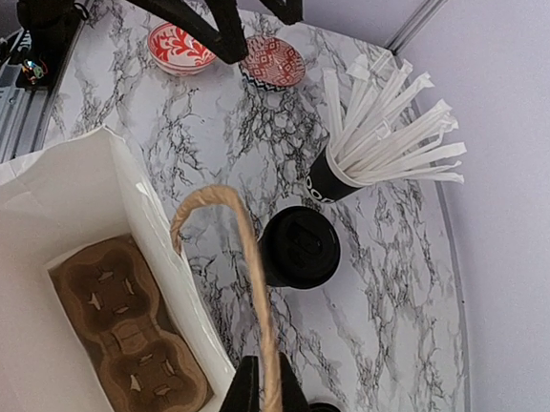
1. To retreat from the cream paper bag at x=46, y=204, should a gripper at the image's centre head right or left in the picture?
Right.
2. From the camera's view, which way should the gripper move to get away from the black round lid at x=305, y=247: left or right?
Left.
